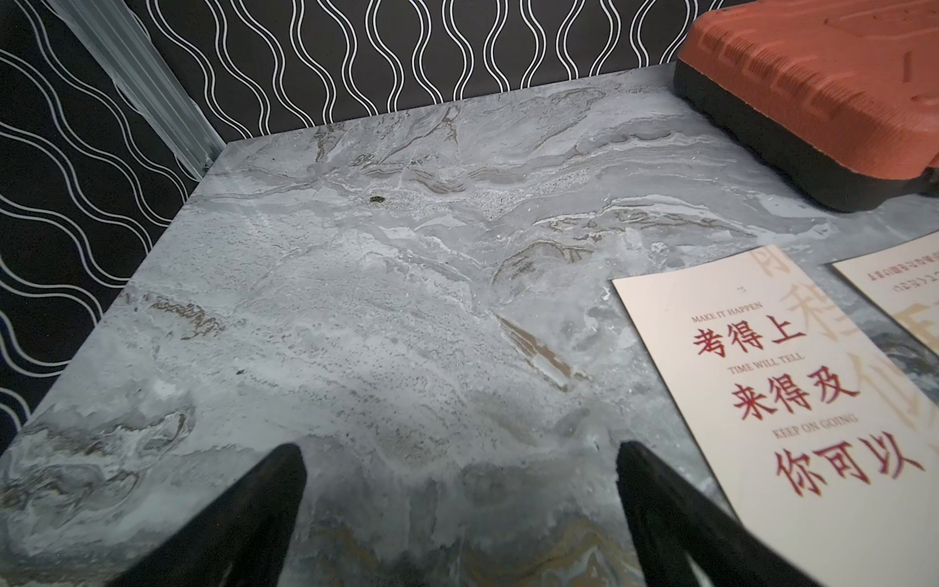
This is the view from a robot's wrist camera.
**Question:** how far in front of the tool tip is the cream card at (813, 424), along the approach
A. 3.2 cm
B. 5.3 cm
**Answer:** A.

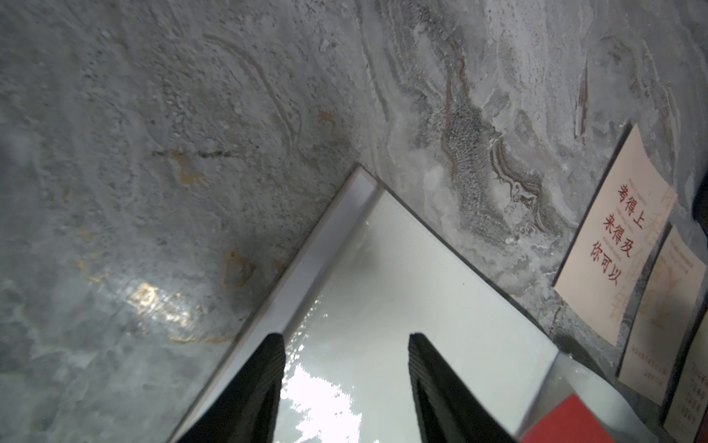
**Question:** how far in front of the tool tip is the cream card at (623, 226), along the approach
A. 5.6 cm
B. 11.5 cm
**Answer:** B.

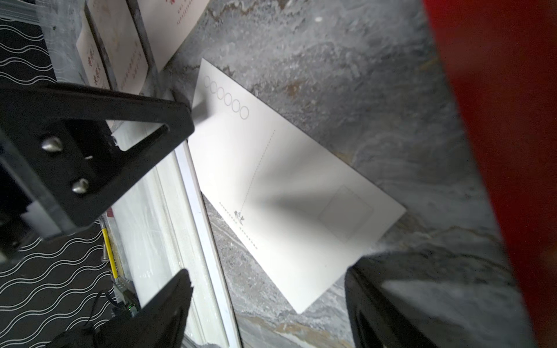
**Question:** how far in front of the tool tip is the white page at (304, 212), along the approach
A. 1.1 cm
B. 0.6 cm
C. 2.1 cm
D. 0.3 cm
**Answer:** C.

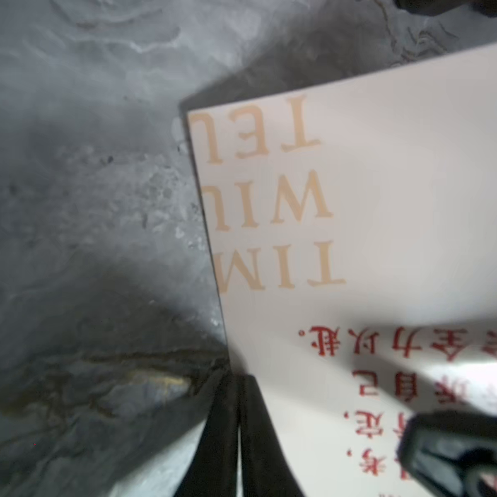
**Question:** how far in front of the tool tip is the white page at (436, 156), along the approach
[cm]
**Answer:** 0.9 cm

